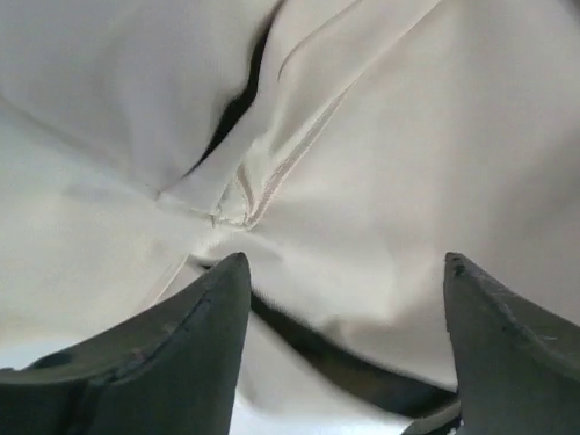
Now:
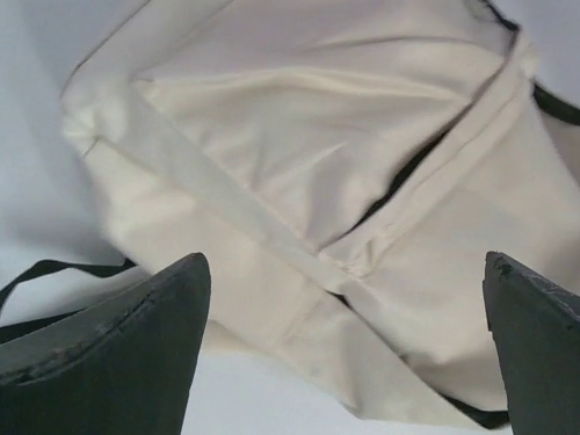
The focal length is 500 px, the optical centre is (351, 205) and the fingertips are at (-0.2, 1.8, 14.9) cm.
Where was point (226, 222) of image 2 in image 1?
out of view
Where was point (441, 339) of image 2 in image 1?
[382, 291]
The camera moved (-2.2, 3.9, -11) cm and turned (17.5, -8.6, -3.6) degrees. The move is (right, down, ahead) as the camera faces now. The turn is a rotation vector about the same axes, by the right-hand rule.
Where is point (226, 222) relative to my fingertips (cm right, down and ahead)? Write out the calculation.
Same point in image 1: out of view, so can't triangulate
Estimated depth ≈ 29.6 cm
Right of the camera = (x - centre x) · depth / focal length = (226 - 351) · 29.6 / 500 = -7.4 cm
Down from the camera = (y - centre y) · depth / focal length = (222 - 205) · 29.6 / 500 = 1.0 cm
Offset = (right, down, depth) - fingertips = (-7.4, 1.0, 29.6) - (-0.2, 1.8, 14.9) = (-7.2, -0.8, 14.7) cm
Between the fingers? no
